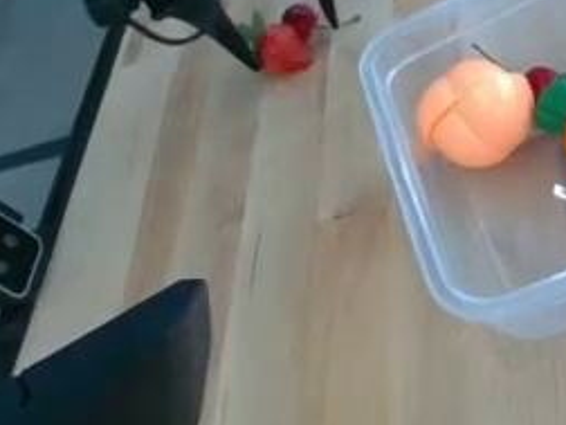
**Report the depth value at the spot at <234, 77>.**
50 cm

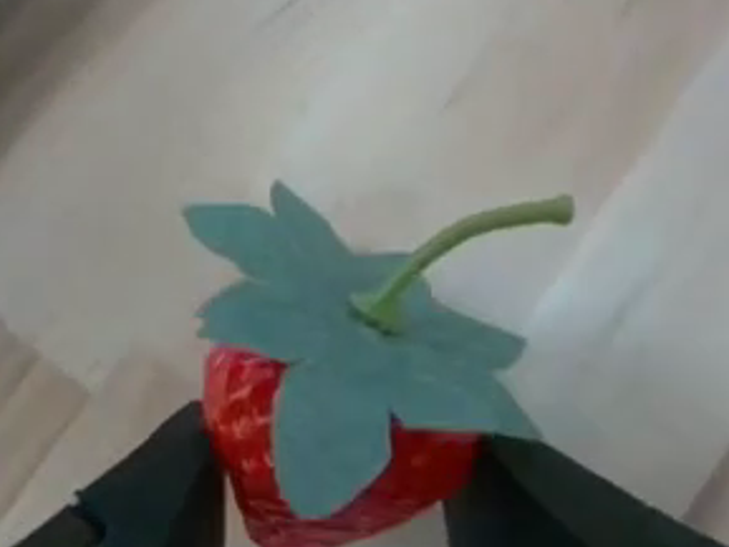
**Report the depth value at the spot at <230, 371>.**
9 cm

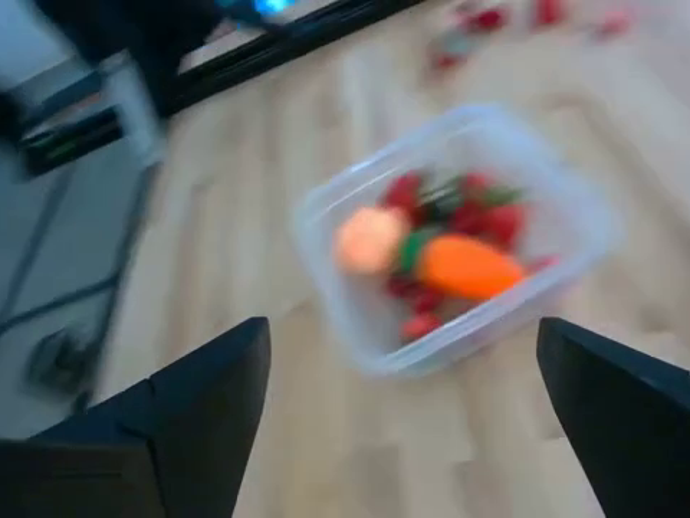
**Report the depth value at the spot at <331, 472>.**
30 cm

